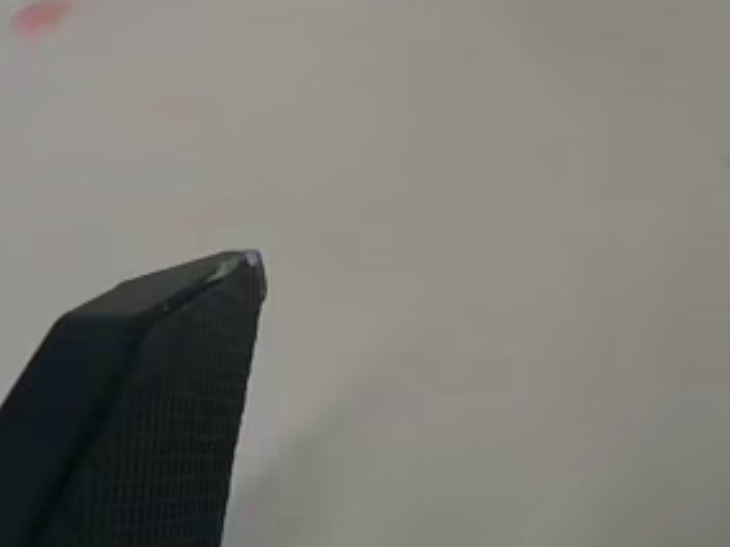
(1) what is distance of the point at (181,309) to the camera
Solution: About 8.6 centimeters.
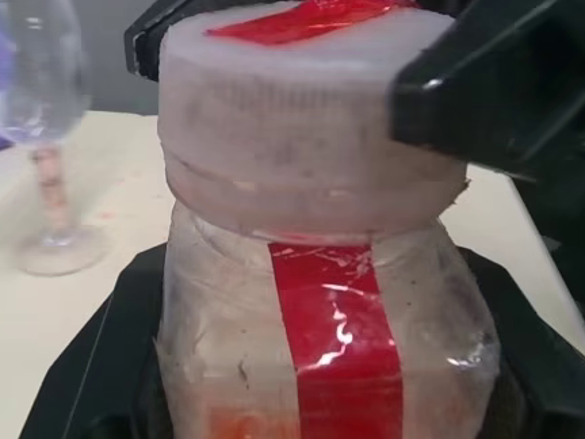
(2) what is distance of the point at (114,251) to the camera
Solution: About 36.7 centimeters.
